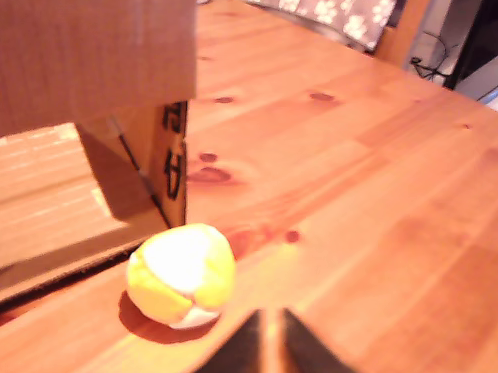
What depth would a depth sensor at the camera report for the footbag (inches)? Round it. Number only.
9
What depth would a depth sensor at the camera report for the tower (inches)? Round it. Number only.
7
How far should the jaws open to grab the footbag (inches)? Round it. Number only.
2
From the footbag at column 181, row 275, how far is the tower at column 61, row 49 (inches)? Round it. Number only.
4
